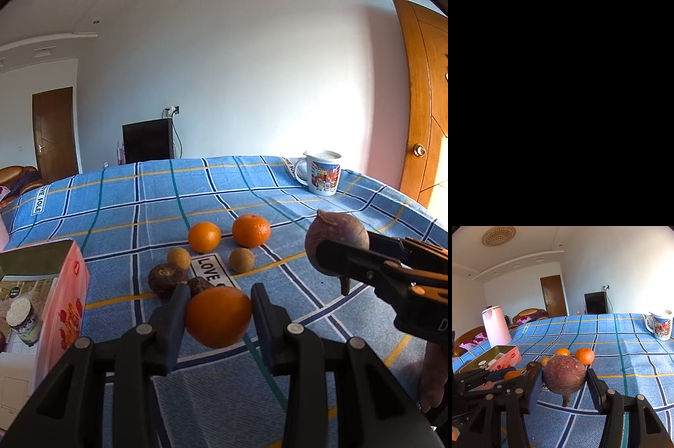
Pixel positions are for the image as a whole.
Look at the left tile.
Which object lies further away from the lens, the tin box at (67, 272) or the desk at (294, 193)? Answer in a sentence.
Of the tin box at (67, 272) and the desk at (294, 193), the one sitting further away is the desk.
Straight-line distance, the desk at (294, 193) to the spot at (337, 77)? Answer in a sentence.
Taking depth into account, the desk at (294, 193) and the spot at (337, 77) are 985 millimeters apart.
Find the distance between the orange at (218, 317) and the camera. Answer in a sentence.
From the viewpoint of this photo, the orange at (218, 317) is 96 millimeters away.
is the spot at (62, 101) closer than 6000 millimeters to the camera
Yes.
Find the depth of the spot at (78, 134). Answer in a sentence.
The camera sees the spot at (78, 134) at a depth of 3183 millimeters.
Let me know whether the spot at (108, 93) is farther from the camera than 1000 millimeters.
Yes.
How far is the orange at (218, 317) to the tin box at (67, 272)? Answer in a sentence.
The 3D distance between the orange at (218, 317) and the tin box at (67, 272) comes to 138 millimeters.
